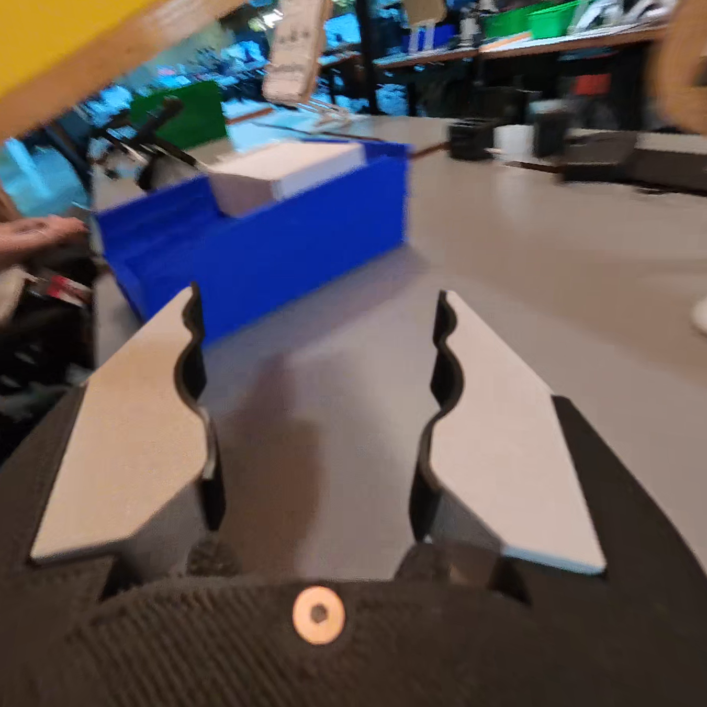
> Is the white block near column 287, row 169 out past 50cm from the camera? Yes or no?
no
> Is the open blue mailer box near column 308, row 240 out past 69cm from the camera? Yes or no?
no
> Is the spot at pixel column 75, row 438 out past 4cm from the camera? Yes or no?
yes
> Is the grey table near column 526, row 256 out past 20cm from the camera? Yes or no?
yes
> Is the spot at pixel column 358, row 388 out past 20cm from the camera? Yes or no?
yes
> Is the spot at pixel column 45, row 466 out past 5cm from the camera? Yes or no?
yes
